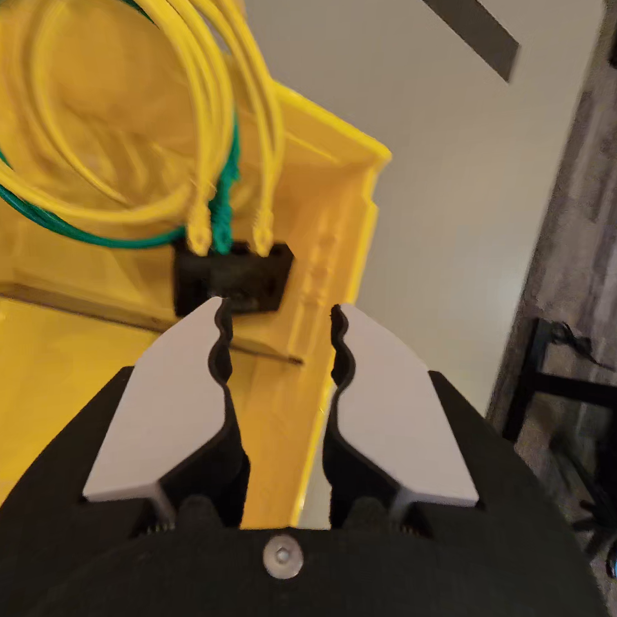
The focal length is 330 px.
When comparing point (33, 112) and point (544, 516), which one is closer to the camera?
point (544, 516)

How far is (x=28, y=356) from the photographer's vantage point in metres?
0.210

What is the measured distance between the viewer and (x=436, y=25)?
371 mm

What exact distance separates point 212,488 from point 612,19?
2609 mm

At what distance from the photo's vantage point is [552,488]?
5.518ft

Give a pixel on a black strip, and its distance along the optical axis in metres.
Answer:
(441,2), 0.373 metres

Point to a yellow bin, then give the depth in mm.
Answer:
[335,142], 212 mm

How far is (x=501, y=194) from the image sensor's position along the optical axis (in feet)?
1.378

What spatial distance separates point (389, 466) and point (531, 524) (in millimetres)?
24

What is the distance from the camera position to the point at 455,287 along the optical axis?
391 millimetres

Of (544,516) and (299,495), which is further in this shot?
(299,495)

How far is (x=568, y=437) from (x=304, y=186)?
209.2 centimetres

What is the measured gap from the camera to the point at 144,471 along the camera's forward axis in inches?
2.35

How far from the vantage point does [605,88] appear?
69.52 inches

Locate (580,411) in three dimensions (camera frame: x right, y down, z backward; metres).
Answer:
(1.360, 0.537, -1.768)

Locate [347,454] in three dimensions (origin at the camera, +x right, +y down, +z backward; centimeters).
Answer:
(0.8, 3.1, -6.8)

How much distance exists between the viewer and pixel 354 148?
21.4cm

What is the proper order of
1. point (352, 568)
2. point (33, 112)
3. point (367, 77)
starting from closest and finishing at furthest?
point (352, 568) < point (33, 112) < point (367, 77)

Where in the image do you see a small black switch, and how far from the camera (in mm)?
(229, 282), 228 mm
